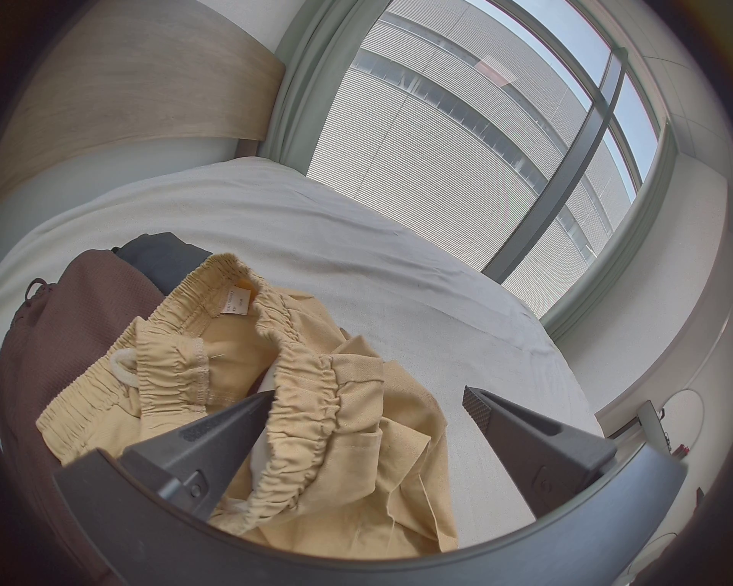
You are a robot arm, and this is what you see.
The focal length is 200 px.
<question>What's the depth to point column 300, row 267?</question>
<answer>12.6 inches</answer>
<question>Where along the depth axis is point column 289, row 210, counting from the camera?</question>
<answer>18.4 inches</answer>
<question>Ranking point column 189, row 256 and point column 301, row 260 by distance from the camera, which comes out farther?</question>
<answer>point column 301, row 260</answer>
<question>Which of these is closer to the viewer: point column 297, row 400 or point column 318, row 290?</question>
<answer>point column 297, row 400</answer>
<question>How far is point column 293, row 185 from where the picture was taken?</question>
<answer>25.9 inches</answer>
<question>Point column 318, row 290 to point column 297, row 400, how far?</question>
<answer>9.5 inches</answer>
